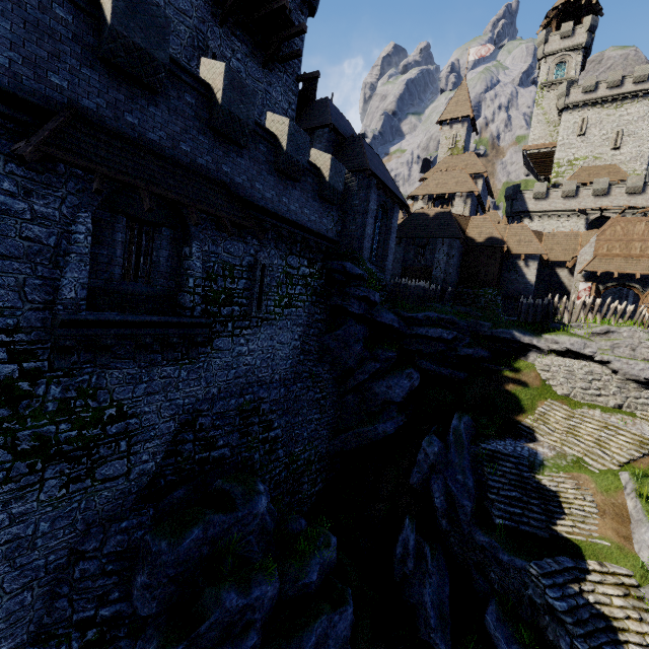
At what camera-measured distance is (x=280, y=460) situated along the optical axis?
14820 mm

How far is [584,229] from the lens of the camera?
39250mm

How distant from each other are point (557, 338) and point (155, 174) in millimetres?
24370

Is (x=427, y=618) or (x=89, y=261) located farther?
(x=427, y=618)

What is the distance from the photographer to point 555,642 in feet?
35.5

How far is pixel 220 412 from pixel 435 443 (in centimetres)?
1061

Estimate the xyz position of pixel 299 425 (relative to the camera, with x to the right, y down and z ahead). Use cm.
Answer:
(-124, 505, 1625)

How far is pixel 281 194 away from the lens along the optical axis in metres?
13.0

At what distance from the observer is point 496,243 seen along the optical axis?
2831 centimetres

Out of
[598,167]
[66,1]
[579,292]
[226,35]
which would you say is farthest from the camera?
[598,167]

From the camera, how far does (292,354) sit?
1584cm

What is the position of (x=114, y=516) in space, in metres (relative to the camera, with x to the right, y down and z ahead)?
(-6.26, 5.72, 9.66)

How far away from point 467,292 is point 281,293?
823 inches

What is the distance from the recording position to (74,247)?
25.5ft

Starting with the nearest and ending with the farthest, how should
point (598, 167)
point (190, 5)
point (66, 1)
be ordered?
point (66, 1) < point (190, 5) < point (598, 167)

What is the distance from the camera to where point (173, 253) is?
34.3ft

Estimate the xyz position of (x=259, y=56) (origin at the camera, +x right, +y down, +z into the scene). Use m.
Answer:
(-3.71, -15.21, 18.41)

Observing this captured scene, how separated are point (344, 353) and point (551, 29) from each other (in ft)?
205

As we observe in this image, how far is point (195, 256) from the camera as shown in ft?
34.3

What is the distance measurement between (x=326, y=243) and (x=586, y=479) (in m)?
16.6

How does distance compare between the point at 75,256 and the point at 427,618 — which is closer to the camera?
the point at 75,256

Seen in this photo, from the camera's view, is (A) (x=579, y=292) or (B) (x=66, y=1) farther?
(A) (x=579, y=292)

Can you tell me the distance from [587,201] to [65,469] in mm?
52526
